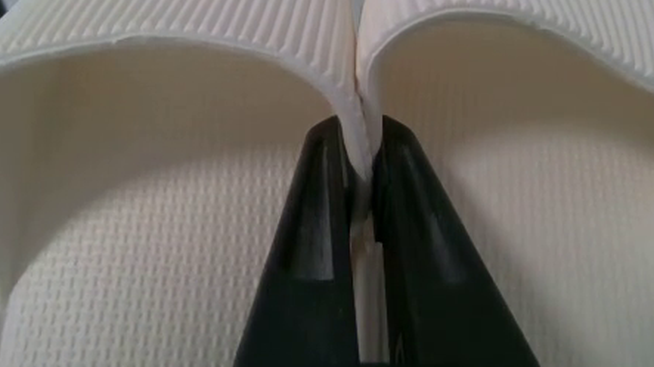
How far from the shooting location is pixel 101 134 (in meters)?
0.14

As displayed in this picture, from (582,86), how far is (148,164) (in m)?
0.12

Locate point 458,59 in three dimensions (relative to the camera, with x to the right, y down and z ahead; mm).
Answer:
(37, -36, 136)

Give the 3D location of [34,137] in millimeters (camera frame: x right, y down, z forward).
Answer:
(-79, -12, 128)

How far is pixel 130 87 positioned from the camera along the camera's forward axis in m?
0.14

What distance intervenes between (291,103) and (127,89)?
1.88 inches

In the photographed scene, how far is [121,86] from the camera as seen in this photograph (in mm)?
138

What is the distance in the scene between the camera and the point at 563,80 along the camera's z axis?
5.23 inches

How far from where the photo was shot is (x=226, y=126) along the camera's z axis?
140 millimetres

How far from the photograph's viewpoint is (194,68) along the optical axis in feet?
0.45

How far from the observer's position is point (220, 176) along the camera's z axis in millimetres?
133

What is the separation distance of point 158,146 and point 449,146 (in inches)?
3.24

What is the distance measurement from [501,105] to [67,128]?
12.3 centimetres

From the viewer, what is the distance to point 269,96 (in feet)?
0.46

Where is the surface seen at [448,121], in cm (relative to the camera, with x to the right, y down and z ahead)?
(3.4, -1.8, 13.6)

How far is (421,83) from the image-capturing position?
0.14 meters

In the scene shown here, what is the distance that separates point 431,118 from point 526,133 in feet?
0.09

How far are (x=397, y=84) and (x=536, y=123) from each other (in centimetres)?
4.1
